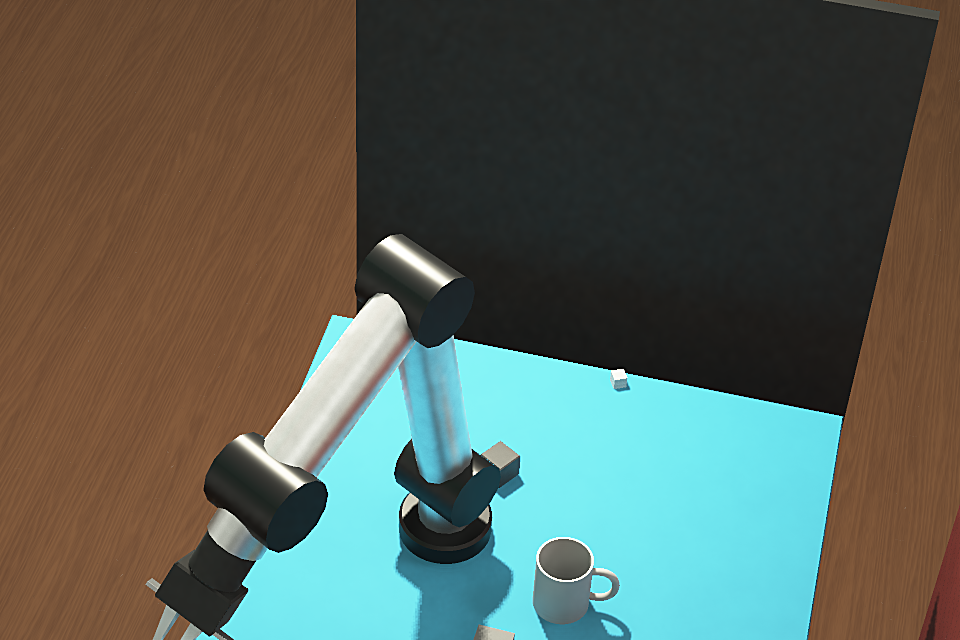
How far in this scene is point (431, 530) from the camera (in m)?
2.787

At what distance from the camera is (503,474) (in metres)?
2.876

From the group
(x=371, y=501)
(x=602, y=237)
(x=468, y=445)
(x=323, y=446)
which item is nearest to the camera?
(x=323, y=446)

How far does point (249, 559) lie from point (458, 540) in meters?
0.473

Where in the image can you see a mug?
[567,580]

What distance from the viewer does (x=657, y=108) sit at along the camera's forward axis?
2927mm

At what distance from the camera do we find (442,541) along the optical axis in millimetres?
2774

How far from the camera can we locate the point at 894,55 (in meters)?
2.775

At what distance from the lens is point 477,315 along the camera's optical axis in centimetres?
328.6

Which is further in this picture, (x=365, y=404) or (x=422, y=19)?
(x=422, y=19)

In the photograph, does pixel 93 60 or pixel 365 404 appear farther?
pixel 93 60

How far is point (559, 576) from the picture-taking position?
2.772m

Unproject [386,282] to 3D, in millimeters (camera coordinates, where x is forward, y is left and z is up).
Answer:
(2417, 107, 43)

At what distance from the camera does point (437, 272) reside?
7.899ft

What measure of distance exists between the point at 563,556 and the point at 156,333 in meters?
1.751

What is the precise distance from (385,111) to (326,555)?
668 millimetres

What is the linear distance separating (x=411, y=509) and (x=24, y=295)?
5.865 feet

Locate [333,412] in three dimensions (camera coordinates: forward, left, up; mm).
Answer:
(2366, 165, -104)
